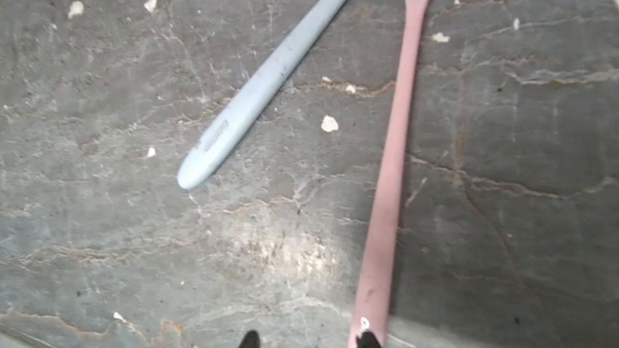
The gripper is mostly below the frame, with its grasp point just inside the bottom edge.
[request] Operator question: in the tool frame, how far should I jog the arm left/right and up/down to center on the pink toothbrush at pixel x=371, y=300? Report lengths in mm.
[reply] 24 to the right; 27 down
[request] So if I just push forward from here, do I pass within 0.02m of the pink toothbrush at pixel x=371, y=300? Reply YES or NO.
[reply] NO
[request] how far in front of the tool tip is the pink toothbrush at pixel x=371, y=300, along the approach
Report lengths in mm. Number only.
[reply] 39
